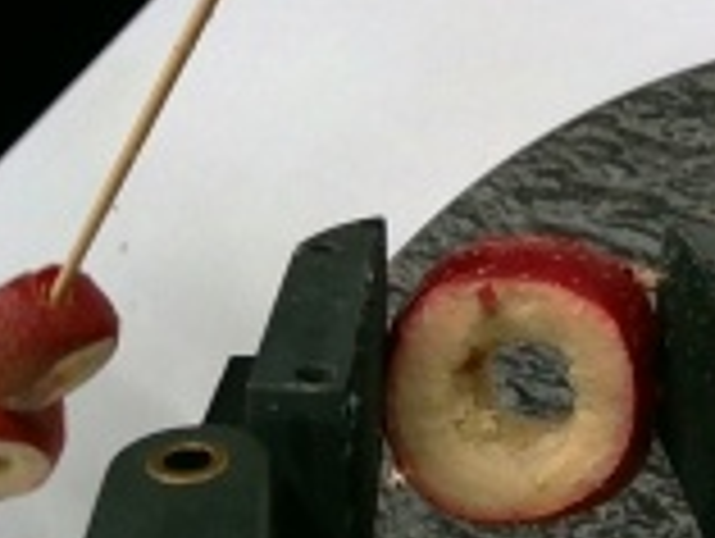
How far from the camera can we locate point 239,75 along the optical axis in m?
0.40

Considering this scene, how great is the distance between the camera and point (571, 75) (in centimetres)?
27.4

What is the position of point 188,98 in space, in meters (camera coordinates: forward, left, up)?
(0.414, 0.069, 0.071)

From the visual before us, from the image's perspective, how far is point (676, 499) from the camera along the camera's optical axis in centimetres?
17.5

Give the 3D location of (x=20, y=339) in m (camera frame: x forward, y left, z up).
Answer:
(0.192, 0.063, -0.013)

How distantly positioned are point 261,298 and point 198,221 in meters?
0.06

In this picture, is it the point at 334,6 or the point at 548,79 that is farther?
the point at 334,6

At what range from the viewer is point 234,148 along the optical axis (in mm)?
365

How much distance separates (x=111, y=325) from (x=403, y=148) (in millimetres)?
128

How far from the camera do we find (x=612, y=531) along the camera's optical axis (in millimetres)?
179

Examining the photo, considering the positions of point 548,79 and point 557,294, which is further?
point 548,79

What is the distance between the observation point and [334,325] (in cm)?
8.3

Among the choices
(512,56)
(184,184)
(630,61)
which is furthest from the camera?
(184,184)

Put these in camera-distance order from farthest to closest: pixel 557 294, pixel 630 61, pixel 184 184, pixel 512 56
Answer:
pixel 184 184, pixel 512 56, pixel 630 61, pixel 557 294

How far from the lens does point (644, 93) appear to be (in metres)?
0.22

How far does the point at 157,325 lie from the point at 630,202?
171mm

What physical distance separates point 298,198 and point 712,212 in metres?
0.15

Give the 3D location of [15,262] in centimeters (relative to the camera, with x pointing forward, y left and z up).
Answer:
(41.6, 13.8, 0.3)

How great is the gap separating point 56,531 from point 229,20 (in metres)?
0.23

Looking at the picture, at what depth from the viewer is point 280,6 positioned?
0.41m

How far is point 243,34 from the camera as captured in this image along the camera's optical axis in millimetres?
419
